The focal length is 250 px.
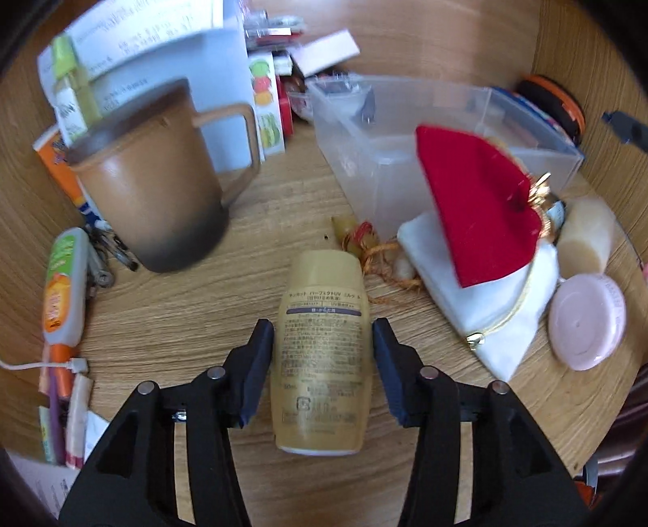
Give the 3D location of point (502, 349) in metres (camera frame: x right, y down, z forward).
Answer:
(0.100, 0.048, 0.107)

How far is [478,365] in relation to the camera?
11.4 cm

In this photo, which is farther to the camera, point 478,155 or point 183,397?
point 478,155

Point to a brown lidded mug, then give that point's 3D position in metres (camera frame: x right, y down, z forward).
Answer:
(158, 182), at (-0.087, -0.043, 0.106)

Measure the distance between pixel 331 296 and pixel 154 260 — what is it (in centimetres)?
12.3

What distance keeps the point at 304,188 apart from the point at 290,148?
0.247 feet

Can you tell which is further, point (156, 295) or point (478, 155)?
point (156, 295)

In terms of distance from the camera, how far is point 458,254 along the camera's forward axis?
0.293 feet

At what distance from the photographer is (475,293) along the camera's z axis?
0.370 feet

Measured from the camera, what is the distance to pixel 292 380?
0.292 feet

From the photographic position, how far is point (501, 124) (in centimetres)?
22.8

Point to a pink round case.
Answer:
[587, 325]

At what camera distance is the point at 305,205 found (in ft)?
0.63

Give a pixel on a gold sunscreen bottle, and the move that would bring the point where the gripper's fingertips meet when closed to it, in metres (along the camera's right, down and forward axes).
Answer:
(322, 352), offset (0.000, 0.000, -0.037)

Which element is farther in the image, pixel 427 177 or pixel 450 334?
pixel 450 334

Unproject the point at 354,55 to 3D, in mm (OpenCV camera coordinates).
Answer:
(35, -230, 203)

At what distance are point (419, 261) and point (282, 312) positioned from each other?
0.08 metres

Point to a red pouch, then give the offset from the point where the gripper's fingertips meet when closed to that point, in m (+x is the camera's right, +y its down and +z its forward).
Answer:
[482,206], offset (0.073, -0.061, -0.035)

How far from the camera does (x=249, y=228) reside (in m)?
0.18

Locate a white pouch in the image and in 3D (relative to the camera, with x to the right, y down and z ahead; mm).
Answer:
(497, 320), at (94, 31, 108)

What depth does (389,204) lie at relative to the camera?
0.14 meters

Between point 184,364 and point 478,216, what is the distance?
0.564 ft
